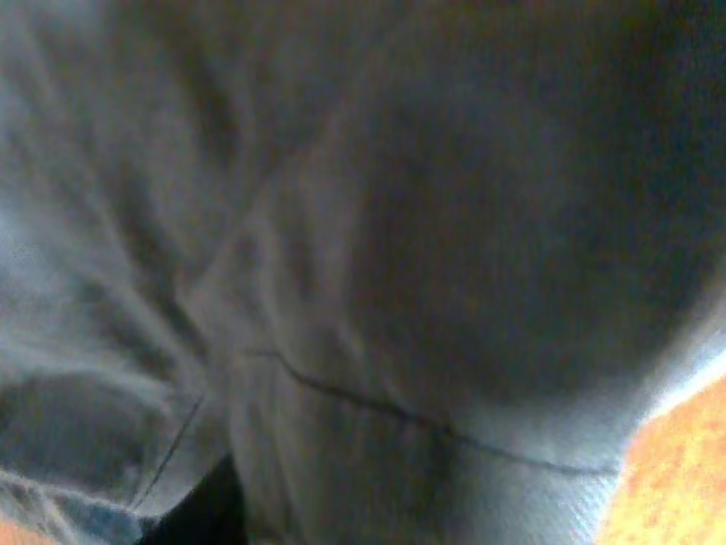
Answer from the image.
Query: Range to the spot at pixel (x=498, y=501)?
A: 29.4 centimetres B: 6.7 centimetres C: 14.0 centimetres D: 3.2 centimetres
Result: B
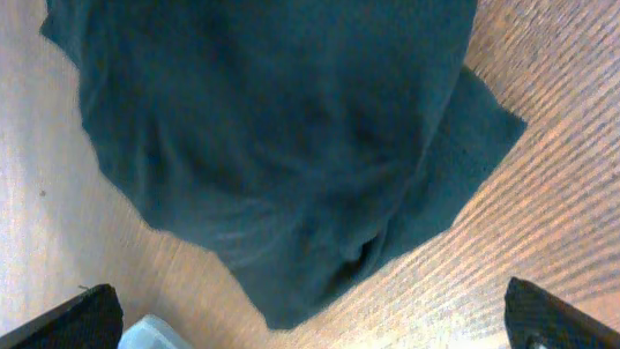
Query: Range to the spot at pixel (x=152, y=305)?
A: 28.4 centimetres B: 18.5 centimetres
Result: A
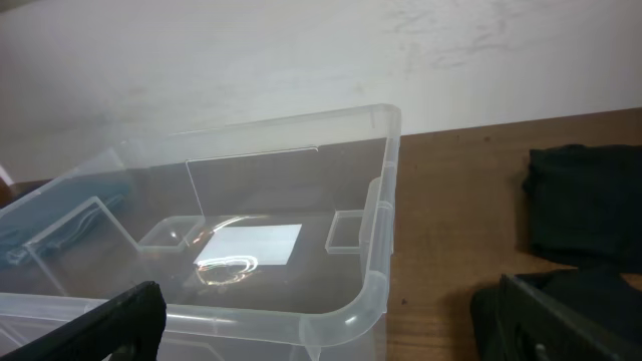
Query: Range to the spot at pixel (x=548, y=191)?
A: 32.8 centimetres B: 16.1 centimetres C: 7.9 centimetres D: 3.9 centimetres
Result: A
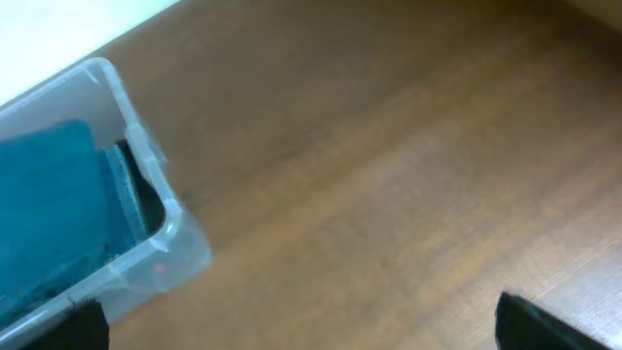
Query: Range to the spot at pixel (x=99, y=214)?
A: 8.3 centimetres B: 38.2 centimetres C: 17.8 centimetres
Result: B
